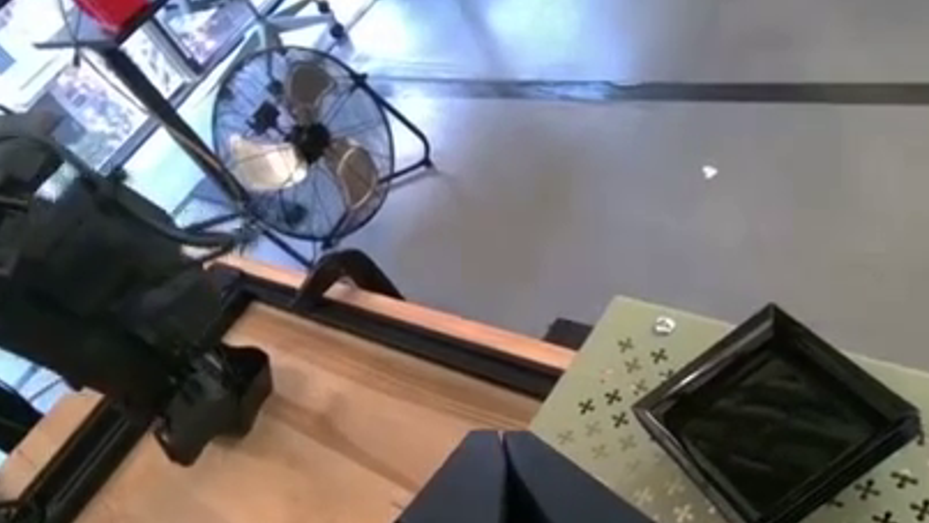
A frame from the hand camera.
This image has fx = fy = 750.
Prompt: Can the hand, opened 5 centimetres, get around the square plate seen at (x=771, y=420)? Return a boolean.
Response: False

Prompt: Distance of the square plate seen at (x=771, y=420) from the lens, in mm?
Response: About 243 millimetres

